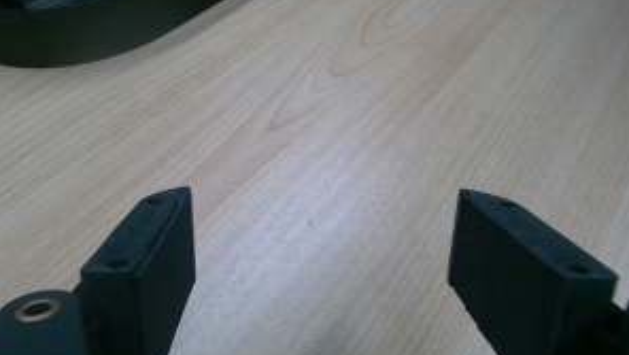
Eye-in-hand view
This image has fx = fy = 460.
Could you figure out which of pixel column 92, row 96 and pixel column 75, row 349 is farther away?
pixel column 92, row 96
Is pixel column 37, row 256 set back farther from the camera than pixel column 396, row 3? Return a boolean.
false
Estimate the distance that separates pixel column 75, row 349 and pixel column 37, row 256.
about 0.12 meters
Where along the depth axis is pixel column 43, row 103, counting from the camera?
about 0.21 meters
